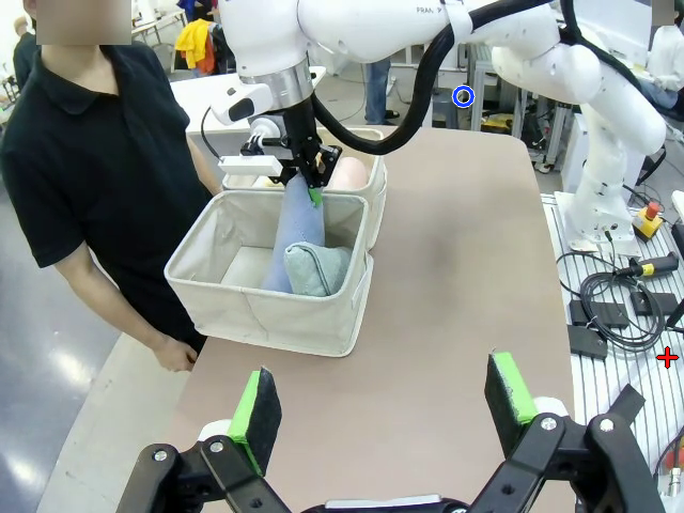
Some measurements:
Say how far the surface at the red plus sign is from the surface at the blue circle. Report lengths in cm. Around 264.4cm.
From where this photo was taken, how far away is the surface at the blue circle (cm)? Close to 277.1cm.
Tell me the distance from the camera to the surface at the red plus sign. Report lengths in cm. Roughly 62.2cm from the viewpoint.
